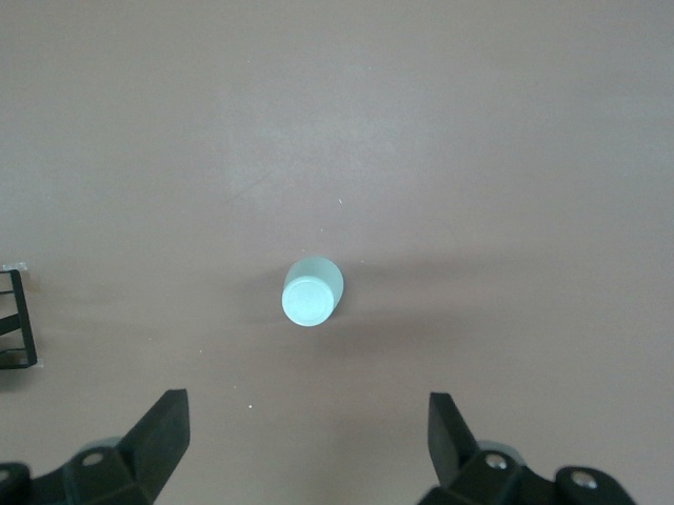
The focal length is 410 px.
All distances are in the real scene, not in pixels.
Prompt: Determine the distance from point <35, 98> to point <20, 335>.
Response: They're about 30 centimetres apart.

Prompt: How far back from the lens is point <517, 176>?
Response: That's 50 centimetres.

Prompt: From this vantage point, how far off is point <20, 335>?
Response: It's about 53 centimetres away.

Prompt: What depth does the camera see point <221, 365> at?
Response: Depth: 54 centimetres.

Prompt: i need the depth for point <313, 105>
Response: Approximately 49 centimetres.

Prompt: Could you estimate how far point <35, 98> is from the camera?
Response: About 50 centimetres from the camera.

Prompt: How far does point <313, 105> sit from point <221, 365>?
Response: Around 35 centimetres, point to point.

